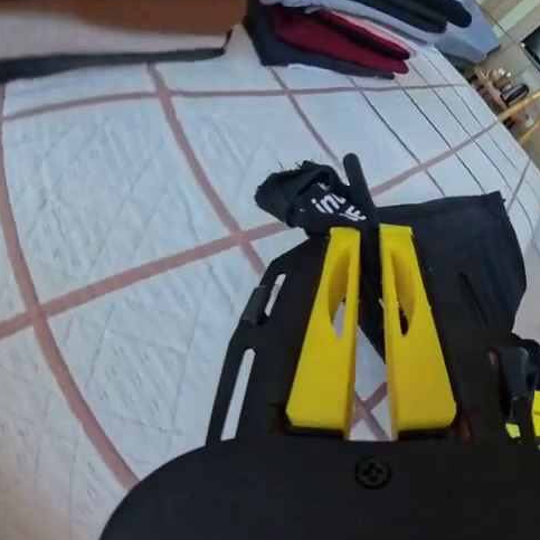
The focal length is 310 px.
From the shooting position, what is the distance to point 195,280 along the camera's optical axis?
25.9 cm

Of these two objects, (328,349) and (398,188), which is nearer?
(328,349)

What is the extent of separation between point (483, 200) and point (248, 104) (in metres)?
0.45

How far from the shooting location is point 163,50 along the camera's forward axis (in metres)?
0.31

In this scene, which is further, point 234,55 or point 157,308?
point 234,55

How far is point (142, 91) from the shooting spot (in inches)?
12.01

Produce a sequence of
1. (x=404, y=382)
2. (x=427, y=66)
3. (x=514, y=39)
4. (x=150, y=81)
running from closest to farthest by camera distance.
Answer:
1. (x=404, y=382)
2. (x=150, y=81)
3. (x=427, y=66)
4. (x=514, y=39)

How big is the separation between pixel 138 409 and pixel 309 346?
181 millimetres

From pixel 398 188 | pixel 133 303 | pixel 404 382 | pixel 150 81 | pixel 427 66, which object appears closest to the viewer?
pixel 404 382

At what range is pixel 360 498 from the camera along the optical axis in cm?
4.6

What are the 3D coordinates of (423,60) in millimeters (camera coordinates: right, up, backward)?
(434, 638, -734)

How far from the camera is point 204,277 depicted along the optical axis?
0.26 meters

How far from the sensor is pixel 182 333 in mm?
239

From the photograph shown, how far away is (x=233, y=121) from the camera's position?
1.119 ft

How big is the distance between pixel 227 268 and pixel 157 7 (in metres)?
0.28

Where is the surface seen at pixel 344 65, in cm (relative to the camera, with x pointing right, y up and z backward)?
(11.4, 35.7, -46.4)

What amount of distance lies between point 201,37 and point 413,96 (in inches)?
19.49

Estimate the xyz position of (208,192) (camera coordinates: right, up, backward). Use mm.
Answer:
(-60, 71, -295)

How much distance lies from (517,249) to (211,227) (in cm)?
54.8

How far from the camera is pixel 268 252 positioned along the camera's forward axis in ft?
0.96

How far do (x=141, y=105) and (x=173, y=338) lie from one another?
237 millimetres

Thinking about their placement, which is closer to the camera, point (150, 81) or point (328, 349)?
point (328, 349)

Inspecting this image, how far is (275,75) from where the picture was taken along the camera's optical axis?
40.9 cm
